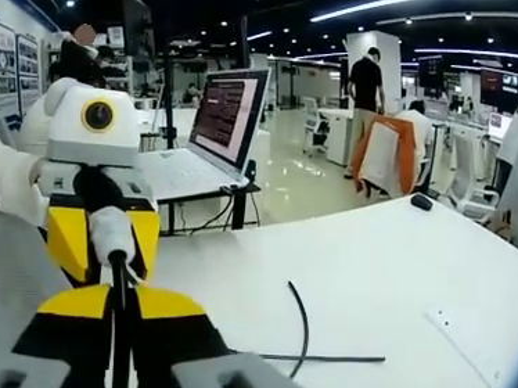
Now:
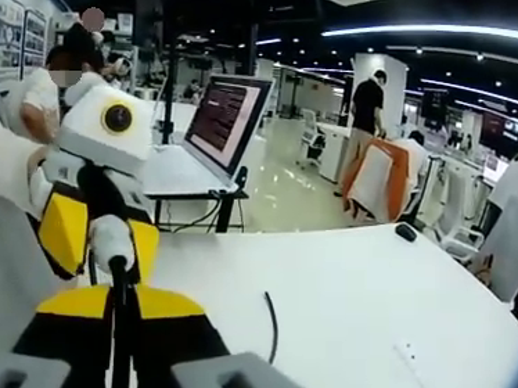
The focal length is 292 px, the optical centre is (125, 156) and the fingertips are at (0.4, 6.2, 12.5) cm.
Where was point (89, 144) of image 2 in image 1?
[76, 148]
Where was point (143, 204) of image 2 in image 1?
[144, 195]
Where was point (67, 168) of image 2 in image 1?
[62, 178]
